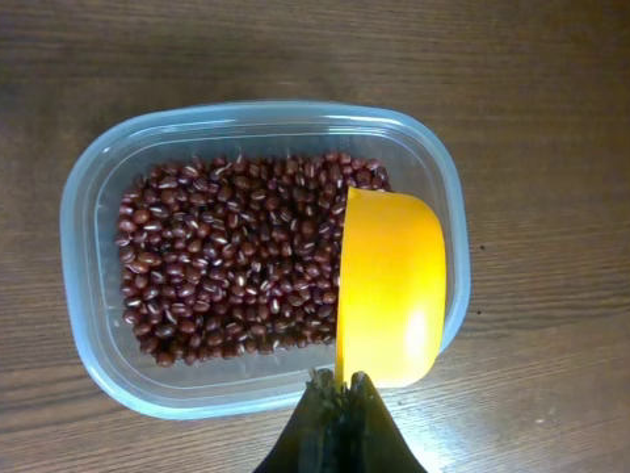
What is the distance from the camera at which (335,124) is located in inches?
7.01

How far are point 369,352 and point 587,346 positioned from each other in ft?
0.88

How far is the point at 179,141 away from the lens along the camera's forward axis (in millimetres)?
169

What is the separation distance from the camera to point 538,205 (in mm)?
288

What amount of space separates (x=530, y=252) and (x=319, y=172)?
173 millimetres

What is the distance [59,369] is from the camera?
0.22m

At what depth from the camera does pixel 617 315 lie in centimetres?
30.3

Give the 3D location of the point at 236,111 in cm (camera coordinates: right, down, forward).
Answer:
(-3.0, -4.8, 16.7)

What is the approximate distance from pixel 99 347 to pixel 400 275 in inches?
4.42

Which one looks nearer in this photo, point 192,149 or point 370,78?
point 192,149

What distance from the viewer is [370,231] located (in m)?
0.11

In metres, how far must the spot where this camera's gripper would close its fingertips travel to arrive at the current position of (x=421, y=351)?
0.03

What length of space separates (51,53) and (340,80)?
0.495 feet

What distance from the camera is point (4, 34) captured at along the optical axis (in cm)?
21.7

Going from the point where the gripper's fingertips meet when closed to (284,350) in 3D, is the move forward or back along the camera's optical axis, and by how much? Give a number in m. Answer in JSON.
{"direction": "forward", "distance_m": 0.108}

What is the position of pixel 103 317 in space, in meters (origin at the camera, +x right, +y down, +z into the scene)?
(-0.077, 0.030, 0.161)

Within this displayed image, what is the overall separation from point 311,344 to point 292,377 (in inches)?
1.26

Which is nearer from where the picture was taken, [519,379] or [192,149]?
[192,149]

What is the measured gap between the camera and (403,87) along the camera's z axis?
26.6 cm

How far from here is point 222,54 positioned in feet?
0.79

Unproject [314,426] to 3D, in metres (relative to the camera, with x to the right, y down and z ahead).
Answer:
(0.000, 0.030, 0.067)

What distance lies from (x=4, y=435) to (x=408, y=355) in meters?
0.21

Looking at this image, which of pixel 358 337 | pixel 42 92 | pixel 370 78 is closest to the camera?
pixel 358 337

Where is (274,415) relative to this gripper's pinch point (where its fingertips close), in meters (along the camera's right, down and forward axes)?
(-0.029, 0.066, 0.147)

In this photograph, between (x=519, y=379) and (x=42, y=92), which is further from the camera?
(x=519, y=379)

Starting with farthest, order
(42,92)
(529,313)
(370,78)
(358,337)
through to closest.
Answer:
(529,313) > (370,78) > (42,92) > (358,337)

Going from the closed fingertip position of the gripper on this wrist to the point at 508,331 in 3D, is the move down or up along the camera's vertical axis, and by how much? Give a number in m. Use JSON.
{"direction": "down", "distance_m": 0.030}
